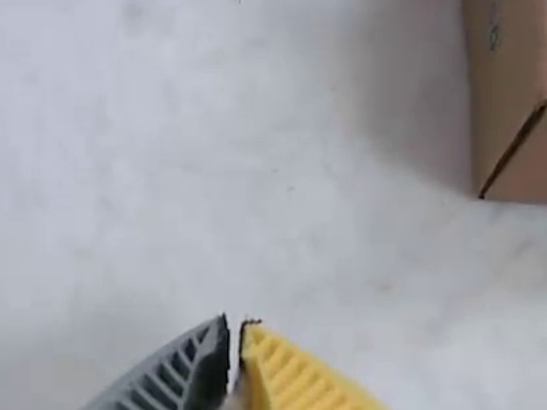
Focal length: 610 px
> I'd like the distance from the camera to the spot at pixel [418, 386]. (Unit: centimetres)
15.6
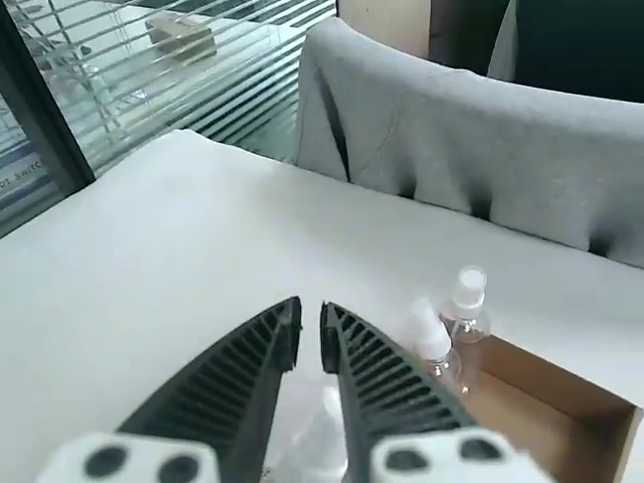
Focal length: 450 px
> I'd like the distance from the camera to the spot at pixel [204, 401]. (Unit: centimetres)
8.9
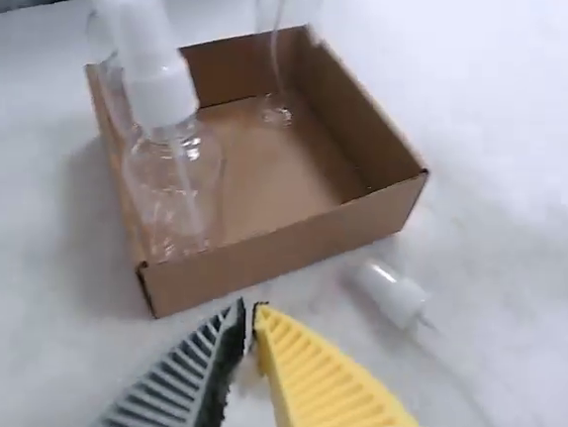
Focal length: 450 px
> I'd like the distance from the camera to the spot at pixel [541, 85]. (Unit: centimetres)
41.5
